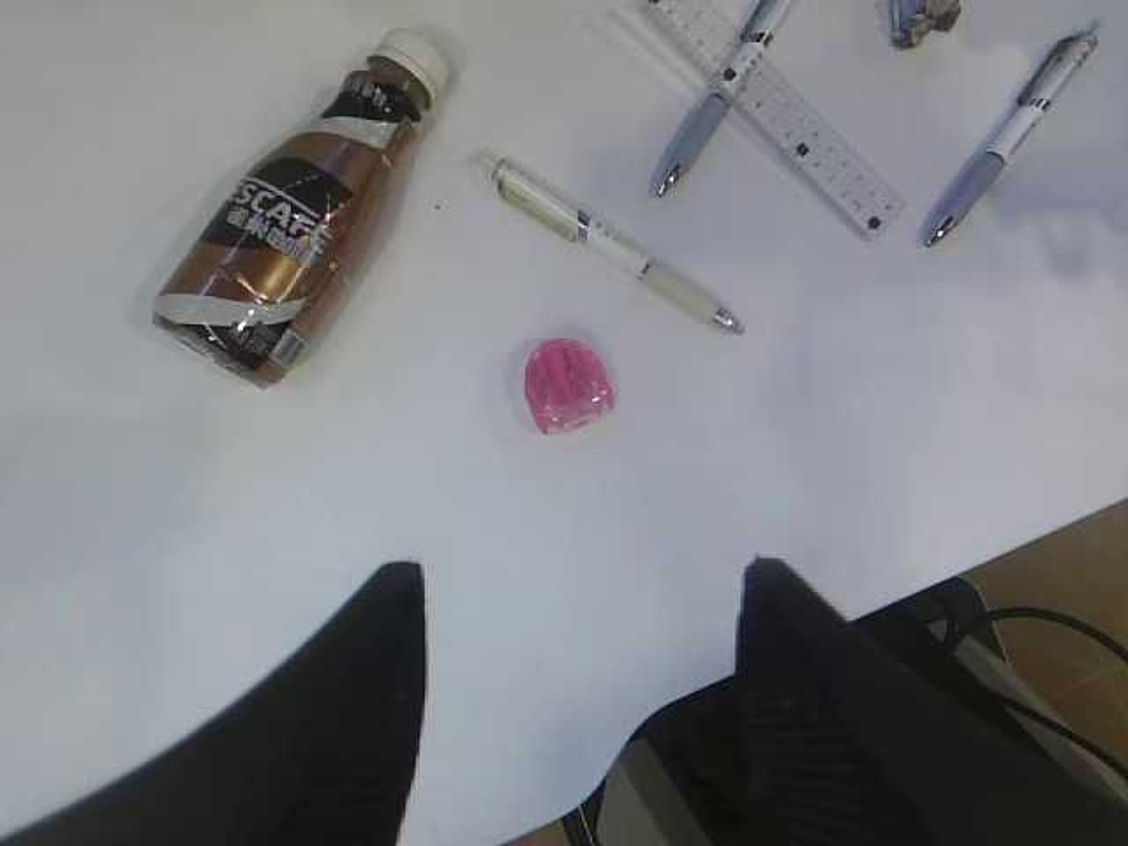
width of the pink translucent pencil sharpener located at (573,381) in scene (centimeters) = 4
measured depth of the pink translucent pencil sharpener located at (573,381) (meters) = 0.39
